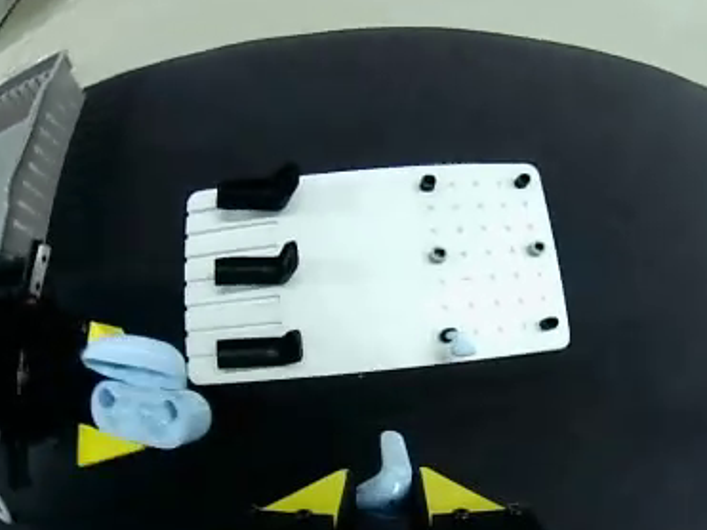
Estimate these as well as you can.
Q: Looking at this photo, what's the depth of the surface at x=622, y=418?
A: Close to 26.3 cm.
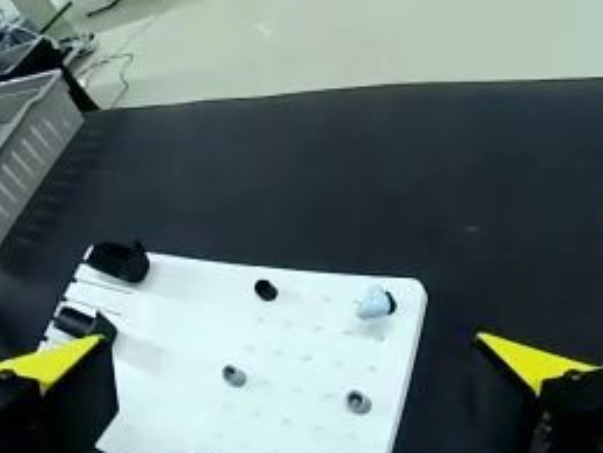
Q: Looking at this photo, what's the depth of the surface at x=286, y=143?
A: Close to 41.2 cm.
